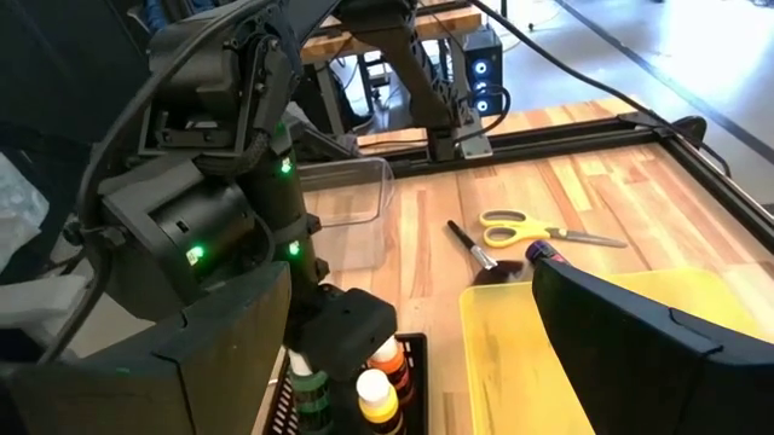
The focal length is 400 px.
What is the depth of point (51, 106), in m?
2.384
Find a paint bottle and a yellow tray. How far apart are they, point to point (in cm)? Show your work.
Paint bottle: at (377, 396), depth ~ 32.7 cm
Yellow tray: at (523, 394), depth ~ 39.8 cm
Offset across the image ~ 14.9 cm
Depth offset = 39.8 - 32.7 = 7.1 cm
Distance = sqrt(offset across the image**2 + depth offset**2) = sqrt(14.9**2 + 7.1**2) = 16.5 cm
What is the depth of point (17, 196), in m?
2.120
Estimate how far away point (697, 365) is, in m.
0.060
